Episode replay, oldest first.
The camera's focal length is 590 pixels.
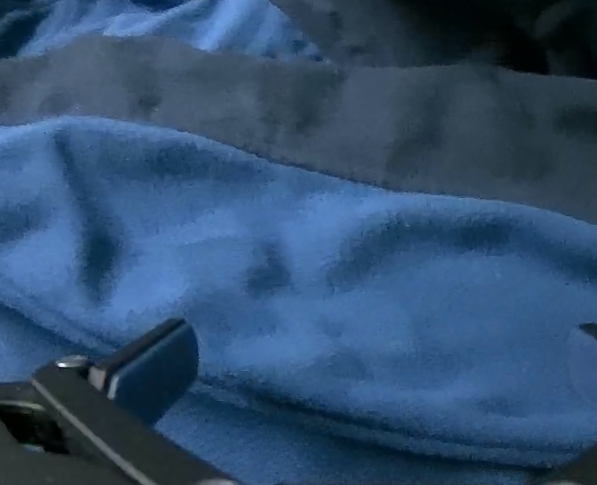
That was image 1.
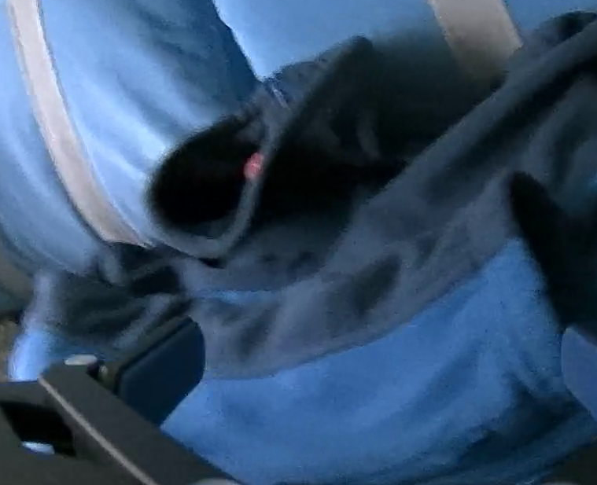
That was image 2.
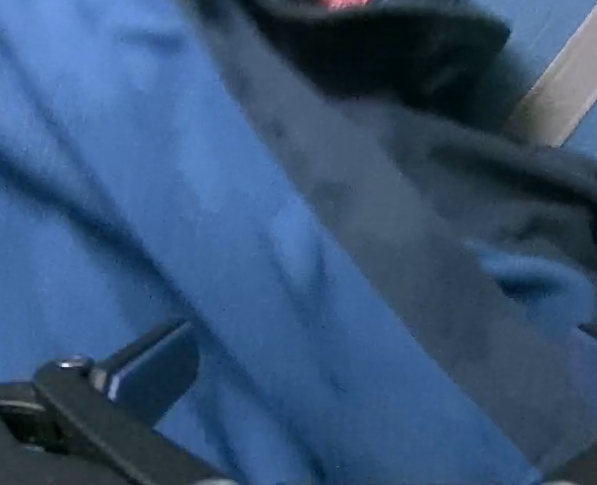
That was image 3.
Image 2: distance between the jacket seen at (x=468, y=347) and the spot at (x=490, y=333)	1.4 cm
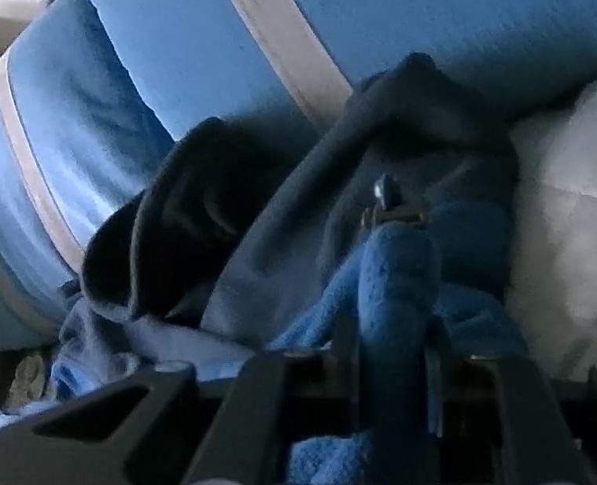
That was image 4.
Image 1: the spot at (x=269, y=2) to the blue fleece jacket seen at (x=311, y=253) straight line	16.8 cm
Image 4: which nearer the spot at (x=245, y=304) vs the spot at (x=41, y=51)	the spot at (x=245, y=304)
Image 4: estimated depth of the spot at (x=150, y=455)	7.2 cm
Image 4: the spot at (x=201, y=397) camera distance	9.1 cm
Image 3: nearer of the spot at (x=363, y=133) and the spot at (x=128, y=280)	the spot at (x=128, y=280)
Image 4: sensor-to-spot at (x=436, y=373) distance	9.7 cm
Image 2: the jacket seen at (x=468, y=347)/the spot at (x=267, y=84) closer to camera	the jacket seen at (x=468, y=347)
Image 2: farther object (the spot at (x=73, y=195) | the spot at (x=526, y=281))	the spot at (x=73, y=195)
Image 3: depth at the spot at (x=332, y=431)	21.1 cm
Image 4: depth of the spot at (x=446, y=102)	26.2 cm
